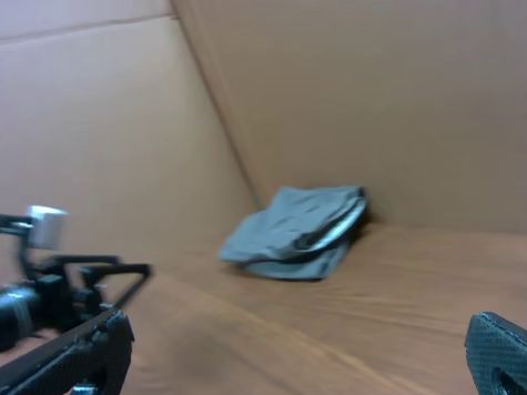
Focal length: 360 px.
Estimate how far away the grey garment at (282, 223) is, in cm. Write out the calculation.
Physical size ≈ 27.5 cm
Edge pixels: (237, 228), (359, 216)
Size in the image = √((359 − 237)² + (228 − 216)²) = 123 px
Depth = focal length × physical size / size in the image = 360 × 27.5 / 123 = 80.5 cm
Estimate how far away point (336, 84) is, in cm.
76.1
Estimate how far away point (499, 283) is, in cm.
49.1
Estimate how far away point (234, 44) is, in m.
0.941
